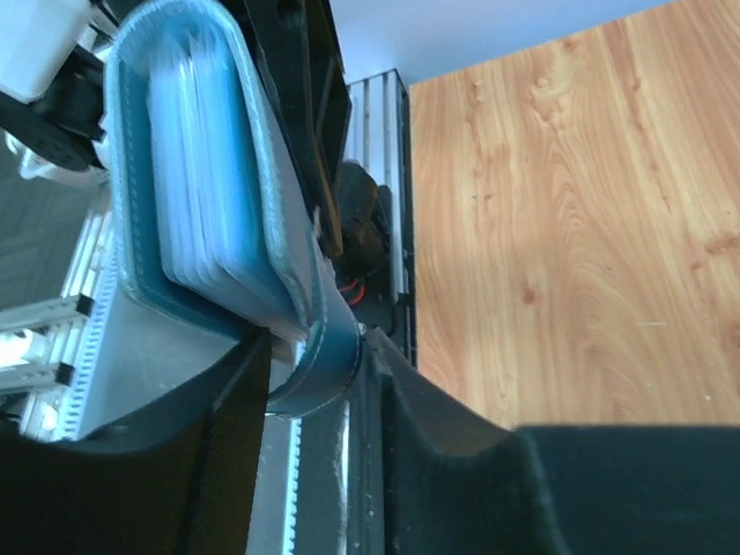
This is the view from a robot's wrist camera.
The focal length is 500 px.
Comparing the surface at (711, 88) and the pale blue sleeves at (199, 195), the more distant object is the surface at (711, 88).
Looking through the camera, the surface at (93, 286) is about 0.77 metres away.
Seen from the camera, the surface at (683, 34) lies at a depth of 0.56 metres.
The surface at (257, 436) lies at roughly 0.12 metres from the camera.
